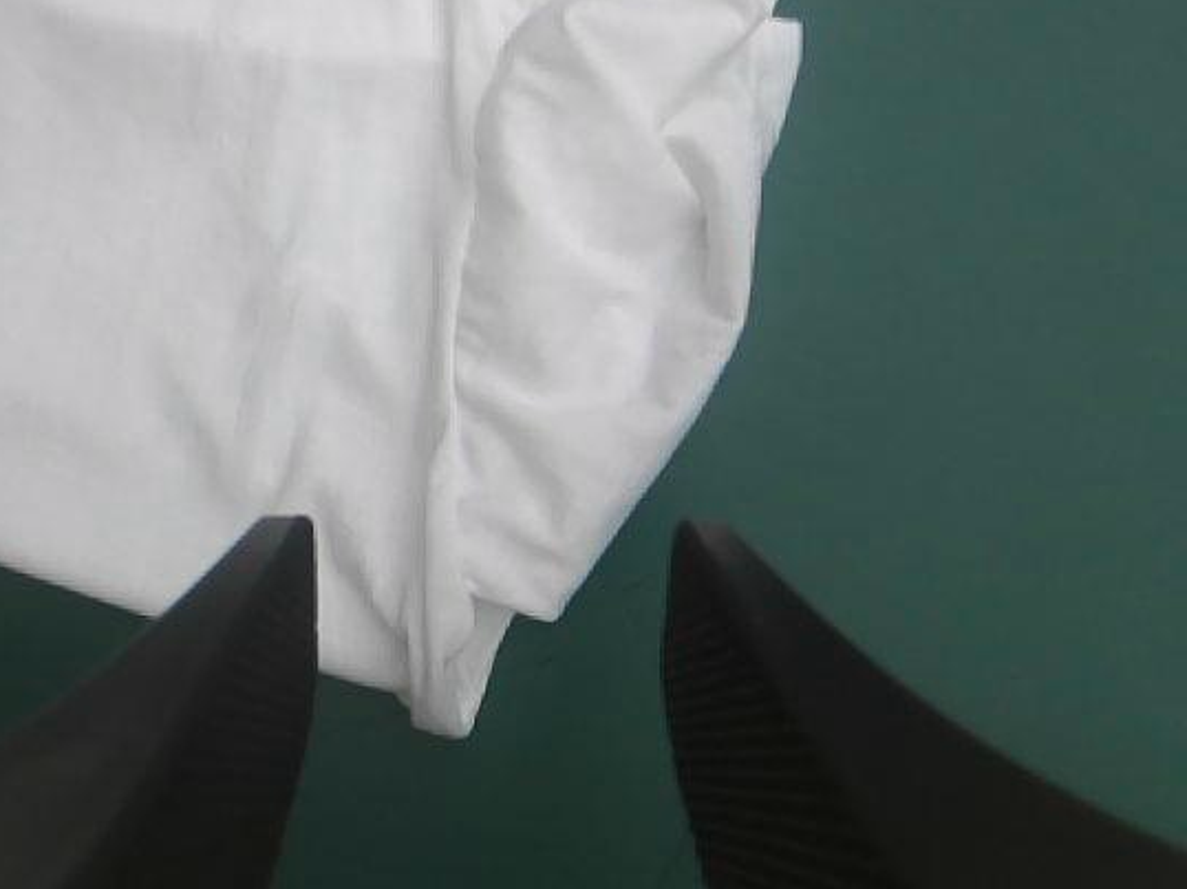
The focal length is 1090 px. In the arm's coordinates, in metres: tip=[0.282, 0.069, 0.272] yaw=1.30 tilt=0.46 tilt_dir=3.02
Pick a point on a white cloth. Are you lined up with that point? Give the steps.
White cloth: pixel (239, 175)
Going straight down, the gripper lands at: (525, 490)
Error right in the image: about -0.089 m
Error up in the image: about 0.089 m
Image right, in the arm's axes = (cos(yaw), sin(yaw)) = (cos(1.30), sin(1.30)) = (0.267, 0.964)
Image up, in the arm's axes = (-sin(yaw), cos(yaw)) = (-0.964, 0.267)
Move = error right * image right + error up * image up = -0.089 * (0.267, 0.964) + 0.089 * (-0.964, 0.267) = (-0.110, -0.062) m
Goal = tip + move = (0.282, 0.069) + (-0.110, -0.062) = (0.172, 0.007) m
Length of the move = sqrt((-0.110)^2 + (-0.062)^2) = 0.126 m
Lined up (within 0.02 m)? 0.126 >= 0.02, so no
